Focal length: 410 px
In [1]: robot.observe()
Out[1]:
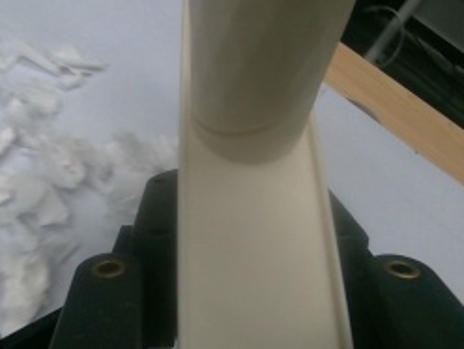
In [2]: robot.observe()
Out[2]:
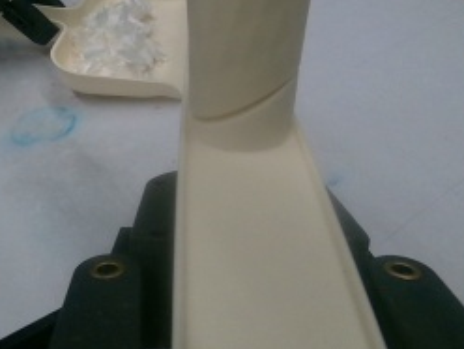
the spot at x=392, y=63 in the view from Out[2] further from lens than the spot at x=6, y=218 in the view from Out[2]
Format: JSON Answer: {"value": true}
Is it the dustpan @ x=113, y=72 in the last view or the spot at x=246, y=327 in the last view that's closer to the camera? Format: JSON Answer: {"value": "spot at x=246, y=327 in the last view"}
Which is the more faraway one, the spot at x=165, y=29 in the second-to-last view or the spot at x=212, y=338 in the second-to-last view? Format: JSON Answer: {"value": "spot at x=165, y=29 in the second-to-last view"}
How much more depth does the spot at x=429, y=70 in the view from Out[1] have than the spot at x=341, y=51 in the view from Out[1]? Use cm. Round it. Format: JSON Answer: {"value_cm": 129}
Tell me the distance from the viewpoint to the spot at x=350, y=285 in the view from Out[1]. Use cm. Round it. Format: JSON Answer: {"value_cm": 8}
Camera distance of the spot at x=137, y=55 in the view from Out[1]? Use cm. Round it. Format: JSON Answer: {"value_cm": 27}
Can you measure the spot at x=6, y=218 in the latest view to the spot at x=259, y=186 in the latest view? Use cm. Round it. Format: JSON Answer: {"value_cm": 20}
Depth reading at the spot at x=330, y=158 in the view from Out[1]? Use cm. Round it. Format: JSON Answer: {"value_cm": 27}
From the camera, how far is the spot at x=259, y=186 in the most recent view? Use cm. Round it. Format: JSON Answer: {"value_cm": 9}
